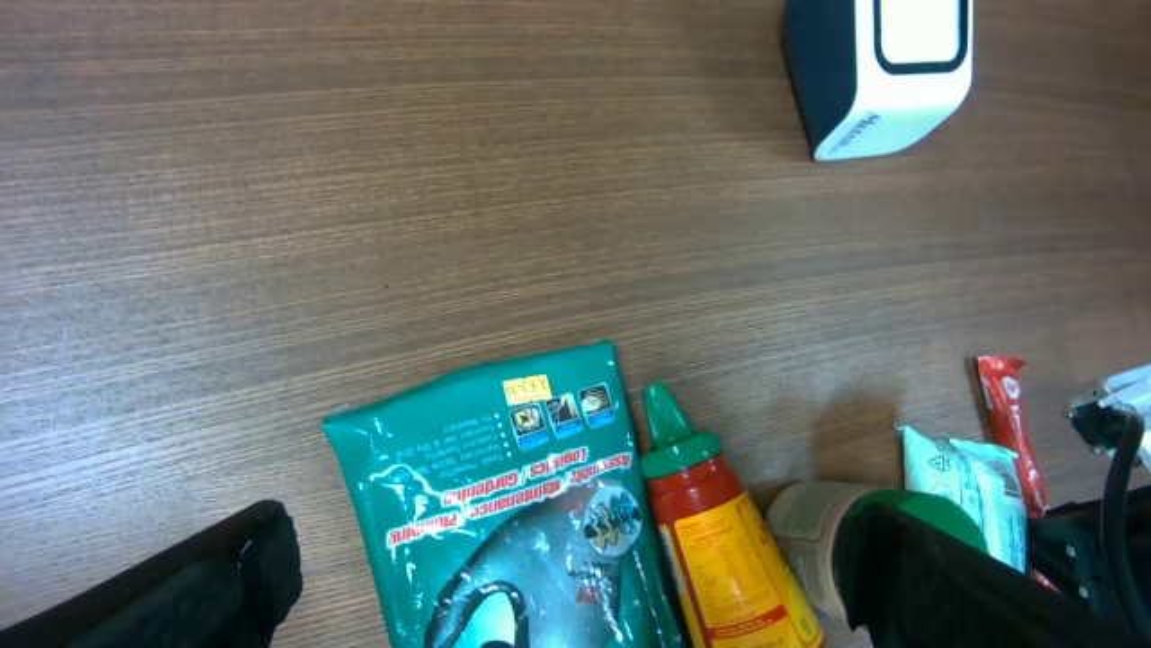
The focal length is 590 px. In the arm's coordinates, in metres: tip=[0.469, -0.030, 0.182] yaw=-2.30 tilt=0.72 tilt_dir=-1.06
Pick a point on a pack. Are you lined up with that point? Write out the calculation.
Pack: at (490, 461)
Spot straight below the gripper: (469, 481)
Gap right in the picture ~ 0.009 m
Gap up in the picture ~ 0.008 m
Picture right, in the arm's axes = (cos(yaw), sin(yaw)) = (cos(-2.30), sin(-2.30)) = (-0.666, -0.746)
Picture up, in the arm's axes = (-sin(yaw), cos(yaw)) = (0.746, -0.666)
Move = gap right * picture right + gap up * picture up = 0.009 * (-0.666, -0.746) + 0.008 * (0.746, -0.666) = (0.000, -0.012) m
New position = tip + move = (0.469, -0.030) + (0.000, -0.012) = (0.469, -0.042) m
Distance to move = sqrt(0.000**2 + (-0.012)**2) = 0.012 m
Lined up (within 0.02 m)? 0.012 < 0.02, so yes
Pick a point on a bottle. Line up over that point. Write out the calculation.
Bottle: at (738, 587)
Spot straight below the gripper: (469, 481)
Gap right in the picture ~ 0.116 m
Gap up in the picture ~ -0.045 m
Picture right, in the arm's axes = (cos(yaw), sin(yaw)) = (cos(-2.30), sin(-2.30)) = (-0.666, -0.746)
Picture up, in the arm's axes = (-sin(yaw), cos(yaw)) = (0.746, -0.666)
Move = gap right * picture right + gap up * picture up = 0.116 * (-0.666, -0.746) + (-0.045) * (0.746, -0.666) = (-0.111, -0.057) m
New position = tip + move = (0.469, -0.030) + (-0.111, -0.057) = (0.358, -0.087) m
Distance to move = sqrt((-0.111)**2 + (-0.057)**2) = 0.125 m
Lined up already (within 0.02 m)? 0.125 >= 0.02, so no
